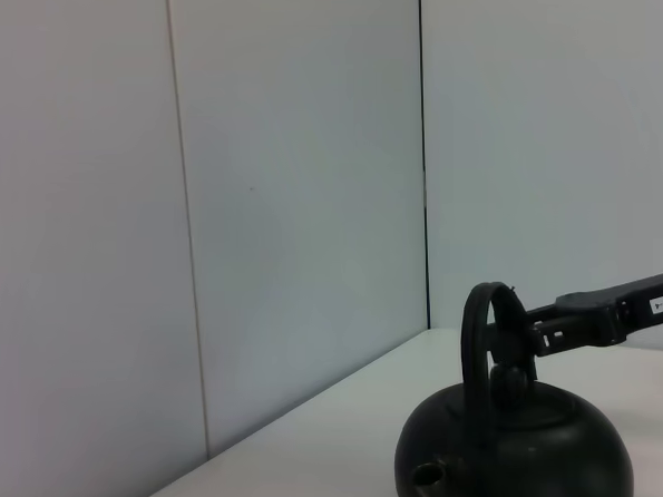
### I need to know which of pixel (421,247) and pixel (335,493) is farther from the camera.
My answer is pixel (421,247).

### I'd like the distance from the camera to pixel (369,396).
Close to 26.1in.

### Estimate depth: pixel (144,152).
Pixel (144,152) sits about 19.0in away.

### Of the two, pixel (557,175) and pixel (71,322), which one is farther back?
I'd go with pixel (557,175).

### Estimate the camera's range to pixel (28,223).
Estimated at 16.3in.

